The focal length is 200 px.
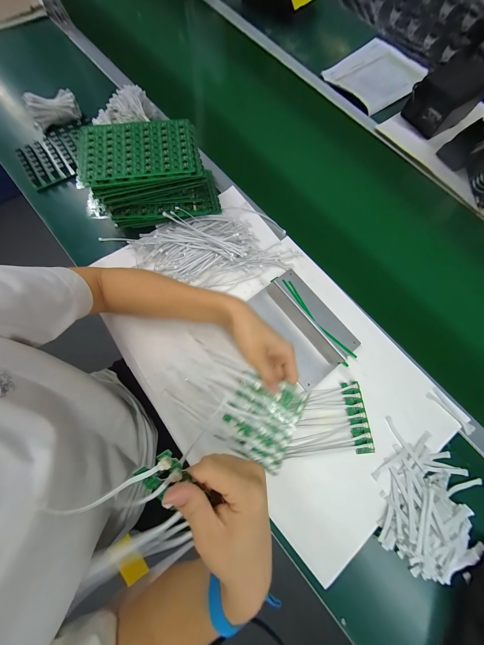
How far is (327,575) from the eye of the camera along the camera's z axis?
0.309 metres

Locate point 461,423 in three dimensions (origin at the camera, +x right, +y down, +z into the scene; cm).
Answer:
(38.8, 17.9, 36.2)

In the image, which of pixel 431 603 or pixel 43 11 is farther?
pixel 43 11

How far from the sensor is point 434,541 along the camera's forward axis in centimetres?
30.6

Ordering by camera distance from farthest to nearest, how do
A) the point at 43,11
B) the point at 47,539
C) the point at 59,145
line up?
1. the point at 43,11
2. the point at 59,145
3. the point at 47,539

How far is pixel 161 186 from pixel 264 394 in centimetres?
39.3

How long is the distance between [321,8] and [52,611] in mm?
1366

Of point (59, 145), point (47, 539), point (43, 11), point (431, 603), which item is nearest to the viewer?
point (47, 539)

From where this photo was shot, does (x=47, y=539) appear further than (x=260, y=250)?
No

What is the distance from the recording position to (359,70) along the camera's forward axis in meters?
0.594

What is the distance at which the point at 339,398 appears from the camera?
361mm

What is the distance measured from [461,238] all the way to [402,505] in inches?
26.90

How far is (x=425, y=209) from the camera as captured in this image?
60.7 centimetres

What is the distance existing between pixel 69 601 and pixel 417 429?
51.5 cm

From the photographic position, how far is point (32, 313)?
0.818 feet

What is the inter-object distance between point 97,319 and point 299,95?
0.846 metres

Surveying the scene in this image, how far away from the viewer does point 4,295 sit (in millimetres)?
226

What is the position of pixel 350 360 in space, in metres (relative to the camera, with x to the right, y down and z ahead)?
(0.202, 0.070, 0.378)

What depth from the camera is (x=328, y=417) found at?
0.358 meters

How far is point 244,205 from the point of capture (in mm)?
453

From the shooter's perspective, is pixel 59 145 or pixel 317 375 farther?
pixel 59 145

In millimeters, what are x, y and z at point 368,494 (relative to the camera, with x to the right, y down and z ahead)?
(208, 284, 337)

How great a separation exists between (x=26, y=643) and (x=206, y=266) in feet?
1.515
